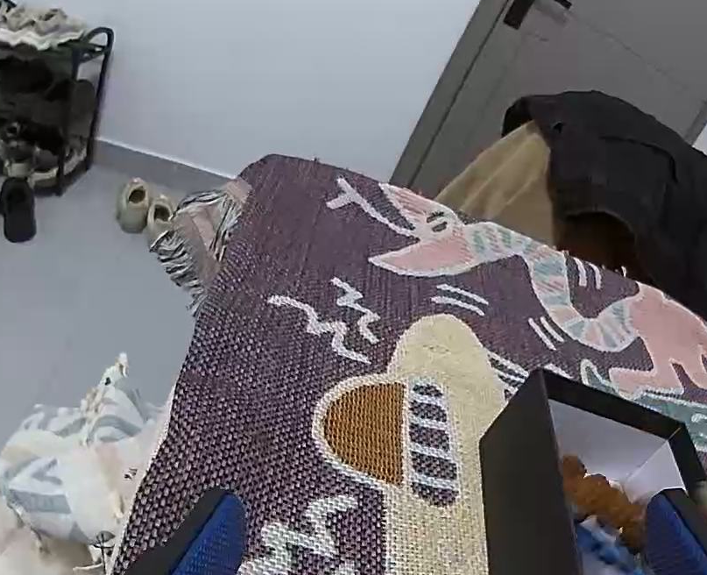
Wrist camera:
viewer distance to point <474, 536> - 0.2 meters
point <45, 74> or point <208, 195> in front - Point <208, 195>
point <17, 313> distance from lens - 1.1 meters
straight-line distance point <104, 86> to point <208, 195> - 1.5 meters
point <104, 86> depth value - 1.5 meters
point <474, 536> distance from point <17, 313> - 1.3 meters
